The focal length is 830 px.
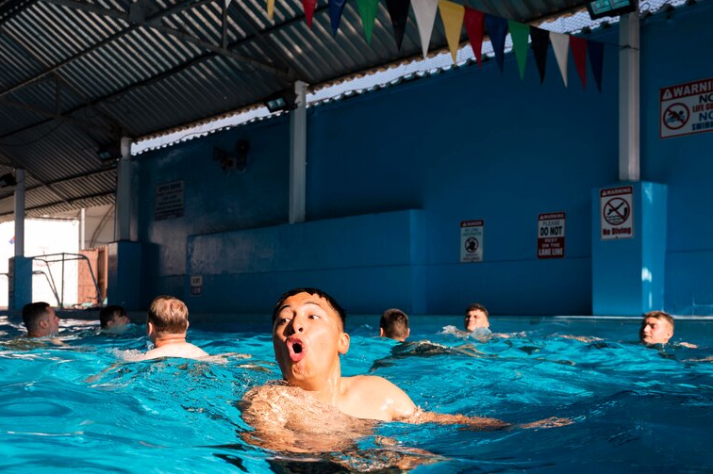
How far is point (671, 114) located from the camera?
33.1ft

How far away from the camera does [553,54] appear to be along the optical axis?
1166cm

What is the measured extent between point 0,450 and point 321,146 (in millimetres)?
12398

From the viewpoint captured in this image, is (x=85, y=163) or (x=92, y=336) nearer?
(x=92, y=336)

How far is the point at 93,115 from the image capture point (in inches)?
738

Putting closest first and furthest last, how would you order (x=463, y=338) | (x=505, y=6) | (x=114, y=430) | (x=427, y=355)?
1. (x=114, y=430)
2. (x=427, y=355)
3. (x=463, y=338)
4. (x=505, y=6)

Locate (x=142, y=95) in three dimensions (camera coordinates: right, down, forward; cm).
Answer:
(-449, -297, 1727)

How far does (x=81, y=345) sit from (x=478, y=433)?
5662 millimetres

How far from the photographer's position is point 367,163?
1418cm

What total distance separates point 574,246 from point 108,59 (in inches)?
397

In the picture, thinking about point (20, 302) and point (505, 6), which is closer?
point (505, 6)

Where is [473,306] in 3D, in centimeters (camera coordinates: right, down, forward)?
(122, 73, 869)

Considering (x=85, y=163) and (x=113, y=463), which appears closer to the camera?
(x=113, y=463)

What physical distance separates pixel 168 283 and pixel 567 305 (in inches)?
407

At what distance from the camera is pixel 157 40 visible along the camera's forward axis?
1524 centimetres

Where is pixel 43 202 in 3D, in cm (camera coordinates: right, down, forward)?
(-952, -106, 2491)

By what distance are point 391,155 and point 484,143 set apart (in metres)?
1.95

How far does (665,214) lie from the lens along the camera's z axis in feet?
33.2

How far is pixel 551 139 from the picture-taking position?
11463 millimetres

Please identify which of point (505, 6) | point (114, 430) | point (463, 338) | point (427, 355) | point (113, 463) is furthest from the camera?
point (505, 6)

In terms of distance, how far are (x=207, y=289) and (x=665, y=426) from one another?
46.6ft

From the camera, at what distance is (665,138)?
1017cm

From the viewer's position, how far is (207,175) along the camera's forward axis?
1759cm
